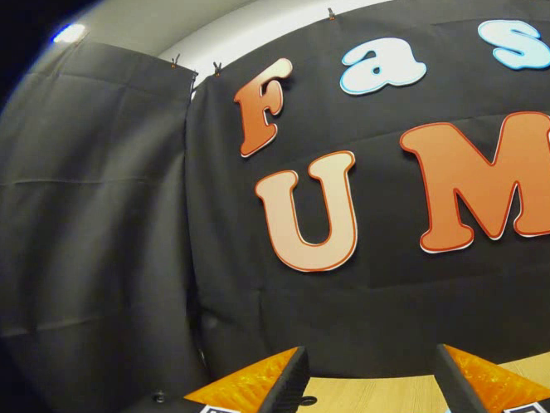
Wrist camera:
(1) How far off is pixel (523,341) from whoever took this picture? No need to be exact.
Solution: 0.34 m
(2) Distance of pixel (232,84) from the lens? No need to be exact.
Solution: 0.96 m
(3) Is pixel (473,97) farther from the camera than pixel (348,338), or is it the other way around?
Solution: pixel (348,338)
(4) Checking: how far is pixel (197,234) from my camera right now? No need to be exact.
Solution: 0.88 m
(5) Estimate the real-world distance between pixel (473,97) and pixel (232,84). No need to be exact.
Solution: 0.84 m
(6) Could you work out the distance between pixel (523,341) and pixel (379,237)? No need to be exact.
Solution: 0.49 m
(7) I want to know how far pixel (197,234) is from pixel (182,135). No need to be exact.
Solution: 0.47 m
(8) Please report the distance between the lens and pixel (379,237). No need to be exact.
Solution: 0.55 m
